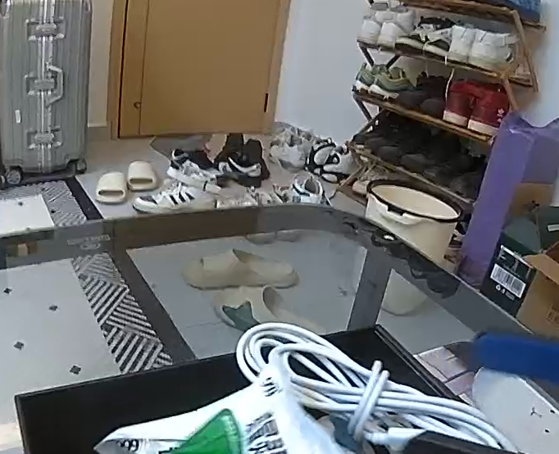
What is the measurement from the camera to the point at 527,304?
53.04 inches

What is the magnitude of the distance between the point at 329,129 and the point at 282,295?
7.092 ft

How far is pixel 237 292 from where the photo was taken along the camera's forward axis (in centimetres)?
43.6

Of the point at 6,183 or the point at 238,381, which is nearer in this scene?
the point at 238,381

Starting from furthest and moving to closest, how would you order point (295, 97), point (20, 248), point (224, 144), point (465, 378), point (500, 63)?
point (295, 97) → point (224, 144) → point (500, 63) → point (20, 248) → point (465, 378)

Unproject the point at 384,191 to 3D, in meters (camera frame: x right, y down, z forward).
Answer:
(0.269, -0.098, 1.288)

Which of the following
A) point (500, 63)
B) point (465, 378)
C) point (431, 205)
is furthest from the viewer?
point (500, 63)

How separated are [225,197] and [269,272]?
1.284 meters

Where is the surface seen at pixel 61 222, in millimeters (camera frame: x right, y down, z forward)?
(-686, -36, 1502)

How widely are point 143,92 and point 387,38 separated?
1.269m

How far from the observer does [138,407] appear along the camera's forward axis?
192mm

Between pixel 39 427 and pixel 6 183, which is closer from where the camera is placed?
pixel 39 427

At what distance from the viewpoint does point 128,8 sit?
219.7 cm

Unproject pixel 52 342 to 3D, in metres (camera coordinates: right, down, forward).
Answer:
(-0.161, 0.077, 0.323)

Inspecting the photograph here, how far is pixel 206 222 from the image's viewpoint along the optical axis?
0.561m

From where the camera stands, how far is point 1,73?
159.3 cm

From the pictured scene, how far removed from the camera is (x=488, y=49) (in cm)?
142.9

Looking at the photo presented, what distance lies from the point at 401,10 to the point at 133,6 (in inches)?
49.02

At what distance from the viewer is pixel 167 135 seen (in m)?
2.593

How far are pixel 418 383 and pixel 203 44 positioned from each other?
2528mm

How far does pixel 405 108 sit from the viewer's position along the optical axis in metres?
1.785

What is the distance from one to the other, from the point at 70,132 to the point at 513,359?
1.917 m

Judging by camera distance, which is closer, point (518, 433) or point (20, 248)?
point (518, 433)
